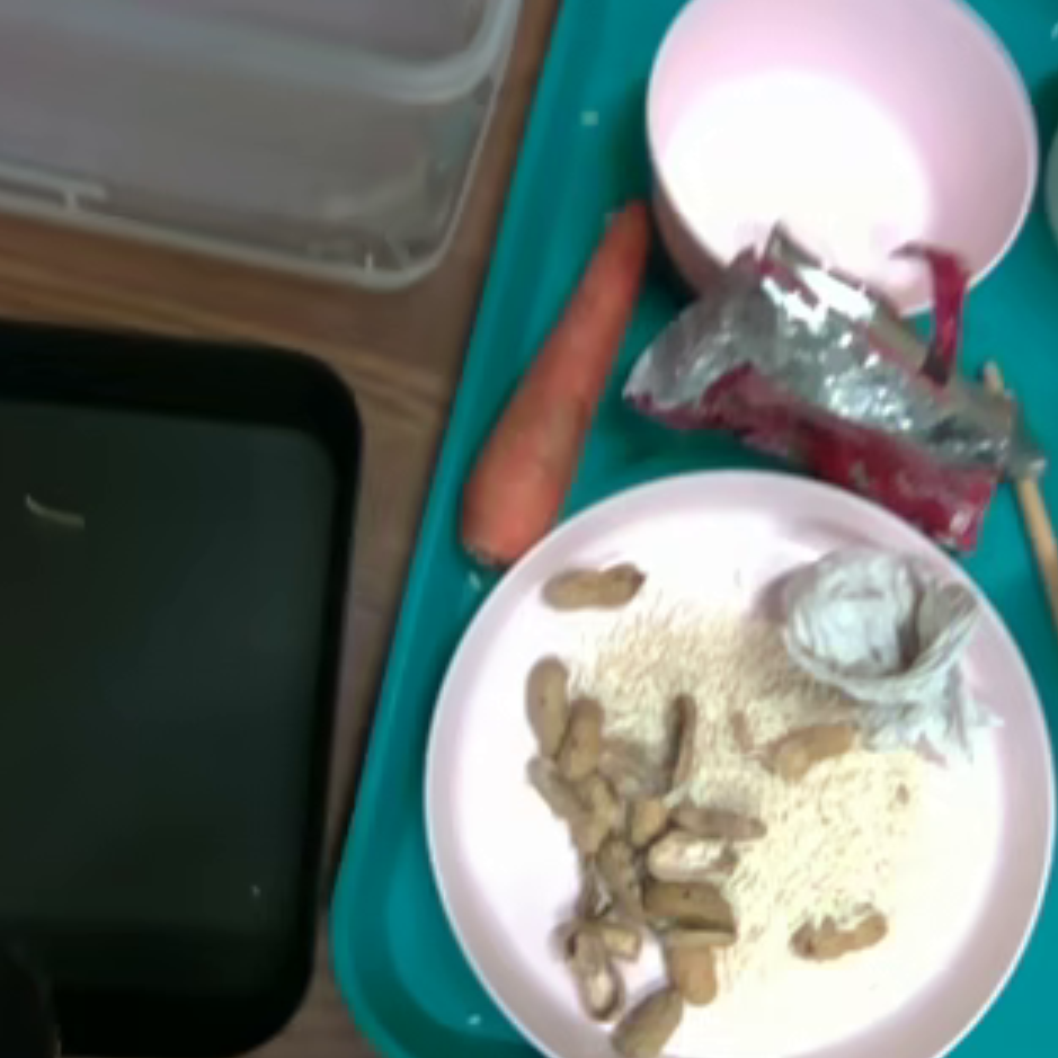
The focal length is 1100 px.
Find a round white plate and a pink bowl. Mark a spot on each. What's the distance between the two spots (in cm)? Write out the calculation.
Round white plate: at (741, 525), depth: about 33.6 cm
Pink bowl: at (836, 103), depth: about 35.6 cm
Difference across the image: about 14.4 cm
Depth difference = 35.6 - 33.6 = 2.0 cm
Distance = sqrt(difference across the image^2 + depth difference^2) = sqrt(14.4^2 + 2.0^2) = 14.5 cm
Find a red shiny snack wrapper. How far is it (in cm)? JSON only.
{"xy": [792, 366], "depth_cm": 29.7}
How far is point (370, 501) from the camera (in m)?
0.34
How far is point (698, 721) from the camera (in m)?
0.32
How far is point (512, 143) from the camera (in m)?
0.36
